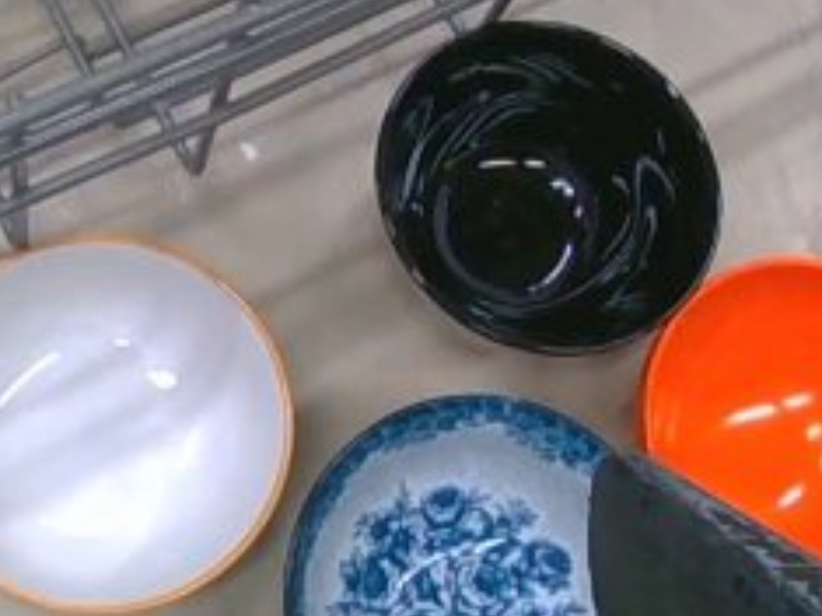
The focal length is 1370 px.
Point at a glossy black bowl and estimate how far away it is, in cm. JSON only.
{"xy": [547, 183], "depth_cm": 47.5}
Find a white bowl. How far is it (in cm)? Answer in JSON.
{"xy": [96, 386], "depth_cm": 43.5}
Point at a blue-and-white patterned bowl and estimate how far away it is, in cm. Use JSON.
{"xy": [438, 558], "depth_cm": 43.8}
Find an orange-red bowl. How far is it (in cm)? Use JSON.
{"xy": [806, 400], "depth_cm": 45.3}
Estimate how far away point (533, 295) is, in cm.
46.4
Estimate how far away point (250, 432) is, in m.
0.42
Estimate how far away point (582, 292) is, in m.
0.46
